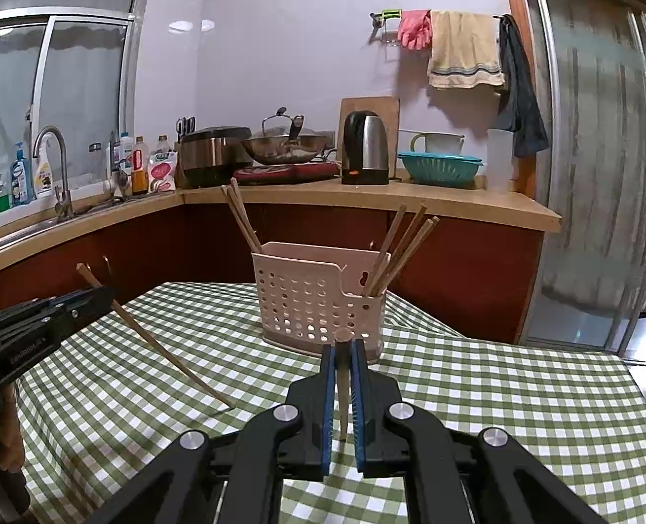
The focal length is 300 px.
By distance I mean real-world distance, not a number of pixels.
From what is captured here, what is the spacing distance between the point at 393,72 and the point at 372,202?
781mm

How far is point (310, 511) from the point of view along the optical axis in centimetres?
19.7

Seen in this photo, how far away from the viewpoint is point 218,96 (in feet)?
4.848

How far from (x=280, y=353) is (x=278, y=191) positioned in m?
0.496

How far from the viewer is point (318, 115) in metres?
1.276

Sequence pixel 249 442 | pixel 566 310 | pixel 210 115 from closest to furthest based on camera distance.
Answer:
pixel 249 442, pixel 566 310, pixel 210 115

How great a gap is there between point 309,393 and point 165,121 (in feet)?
5.873

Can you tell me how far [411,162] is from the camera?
3.046ft

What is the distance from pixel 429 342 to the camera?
1.448 ft

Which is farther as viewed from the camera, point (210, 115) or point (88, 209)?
point (210, 115)

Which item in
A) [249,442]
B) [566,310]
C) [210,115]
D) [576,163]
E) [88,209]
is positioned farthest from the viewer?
[210,115]

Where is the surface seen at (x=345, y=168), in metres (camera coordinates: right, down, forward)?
(0.067, -0.287, 0.899)

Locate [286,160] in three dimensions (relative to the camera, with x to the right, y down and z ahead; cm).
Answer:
(-13.0, -35.3, 101.3)

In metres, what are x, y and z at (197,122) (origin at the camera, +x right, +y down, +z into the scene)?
(-0.769, -0.850, 1.593)

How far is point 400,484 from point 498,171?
0.931m

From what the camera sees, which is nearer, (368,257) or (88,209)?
(368,257)

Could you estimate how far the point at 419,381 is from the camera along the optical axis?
0.360m

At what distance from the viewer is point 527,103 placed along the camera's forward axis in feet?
2.600

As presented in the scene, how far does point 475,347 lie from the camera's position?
16.36 inches

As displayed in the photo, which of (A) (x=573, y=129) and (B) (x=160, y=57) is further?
(B) (x=160, y=57)

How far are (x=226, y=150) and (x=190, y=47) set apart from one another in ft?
3.415

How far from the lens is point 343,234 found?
0.773 metres

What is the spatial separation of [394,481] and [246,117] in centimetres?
162.9
